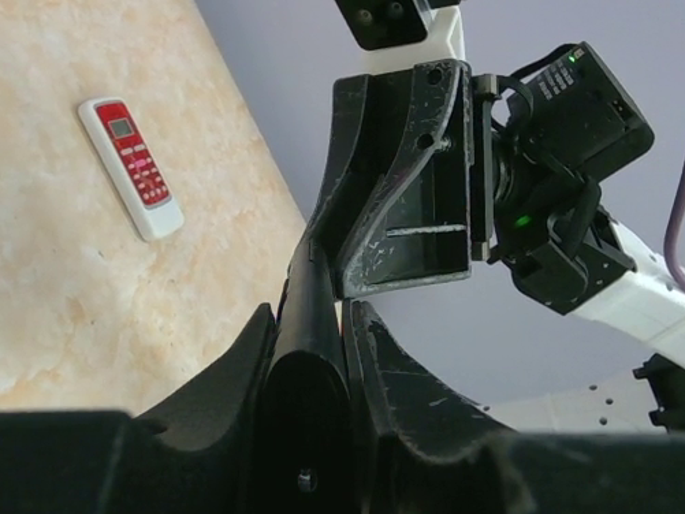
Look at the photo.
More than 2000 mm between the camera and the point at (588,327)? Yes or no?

no

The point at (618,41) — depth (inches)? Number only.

27.7

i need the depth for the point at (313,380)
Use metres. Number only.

0.092

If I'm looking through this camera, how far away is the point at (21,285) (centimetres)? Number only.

39.6

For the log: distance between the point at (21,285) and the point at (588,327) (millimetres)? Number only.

735

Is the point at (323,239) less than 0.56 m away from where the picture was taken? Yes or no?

yes

